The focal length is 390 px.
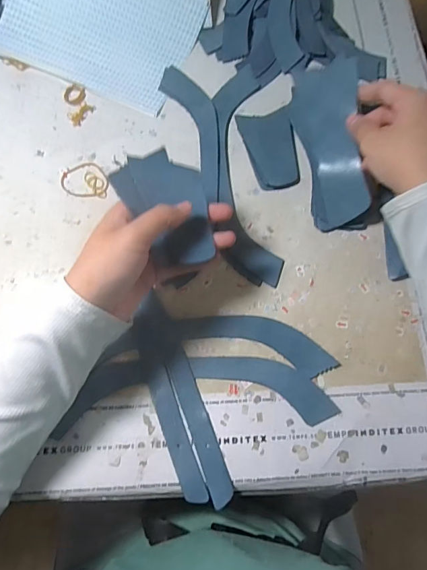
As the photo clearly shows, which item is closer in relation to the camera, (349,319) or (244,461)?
(244,461)

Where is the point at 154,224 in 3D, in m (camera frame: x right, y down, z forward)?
(-0.038, -0.039, 0.252)

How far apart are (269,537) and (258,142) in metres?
0.380

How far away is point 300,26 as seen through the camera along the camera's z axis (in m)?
0.437

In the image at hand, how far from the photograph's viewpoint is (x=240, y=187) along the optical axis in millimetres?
393

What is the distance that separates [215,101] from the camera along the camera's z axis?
0.422 m

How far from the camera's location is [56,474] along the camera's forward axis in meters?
0.308

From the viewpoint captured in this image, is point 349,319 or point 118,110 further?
point 118,110

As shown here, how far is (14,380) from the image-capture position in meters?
0.245

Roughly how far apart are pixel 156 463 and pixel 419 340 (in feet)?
0.814

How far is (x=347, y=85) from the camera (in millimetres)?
350

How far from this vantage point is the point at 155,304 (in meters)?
0.350

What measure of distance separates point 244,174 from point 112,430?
269mm

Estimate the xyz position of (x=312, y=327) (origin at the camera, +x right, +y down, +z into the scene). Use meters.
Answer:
(0.089, 0.038, 0.350)

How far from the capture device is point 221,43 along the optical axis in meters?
0.444

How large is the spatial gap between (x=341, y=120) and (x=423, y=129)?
8.8cm

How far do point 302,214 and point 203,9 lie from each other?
265mm

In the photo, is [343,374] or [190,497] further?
[343,374]

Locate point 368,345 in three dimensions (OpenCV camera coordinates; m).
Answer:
(0.137, 0.053, 0.344)

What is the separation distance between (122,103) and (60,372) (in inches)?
11.90

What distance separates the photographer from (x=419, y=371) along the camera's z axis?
0.336 metres

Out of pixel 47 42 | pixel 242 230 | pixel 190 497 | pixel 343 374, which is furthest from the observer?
pixel 47 42

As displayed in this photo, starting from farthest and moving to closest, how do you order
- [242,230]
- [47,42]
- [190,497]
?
1. [47,42]
2. [242,230]
3. [190,497]
